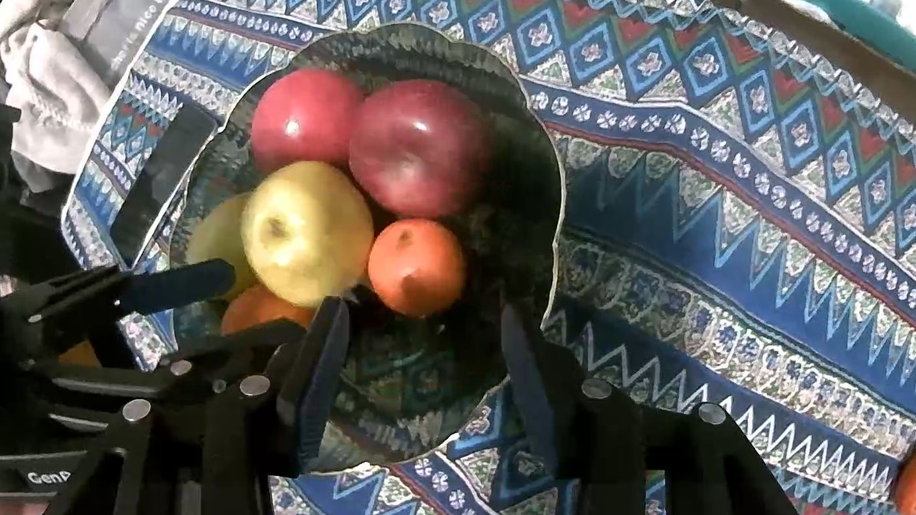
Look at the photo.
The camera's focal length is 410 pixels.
- the smaller orange at pixel (417, 265) width, estimated: 4.4 cm.
- the smaller orange at pixel (417, 265) distance from viewpoint: 18.0 cm.
